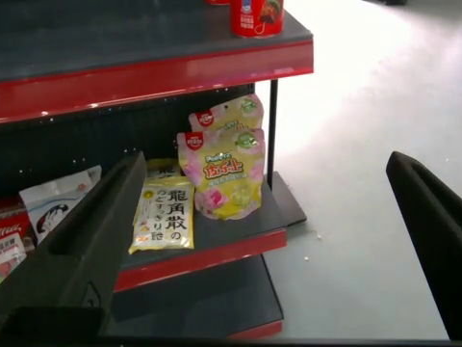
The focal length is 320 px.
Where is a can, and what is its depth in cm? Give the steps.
Pixel: (257, 14)
Edge pixels: (231, 18), (283, 18)
Size in the image = 283 − 231 = 52 px
True size ≈ 6.1 cm
Distance = focal length × true size / size in the image = 320 × 6.1 / 52 = 37.5 cm
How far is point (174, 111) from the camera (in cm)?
76.2
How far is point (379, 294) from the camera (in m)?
1.180
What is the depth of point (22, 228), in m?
0.646
